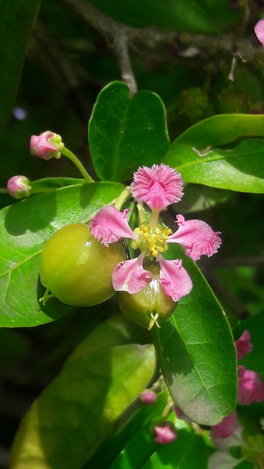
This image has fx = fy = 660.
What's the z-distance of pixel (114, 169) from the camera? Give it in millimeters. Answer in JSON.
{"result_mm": 106}
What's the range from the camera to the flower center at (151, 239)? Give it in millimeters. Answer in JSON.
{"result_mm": 99}
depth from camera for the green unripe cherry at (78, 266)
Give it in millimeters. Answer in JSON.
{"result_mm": 94}
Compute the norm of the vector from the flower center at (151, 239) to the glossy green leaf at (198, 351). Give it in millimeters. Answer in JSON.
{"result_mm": 19}
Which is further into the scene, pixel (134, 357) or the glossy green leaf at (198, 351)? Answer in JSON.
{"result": "pixel (134, 357)"}
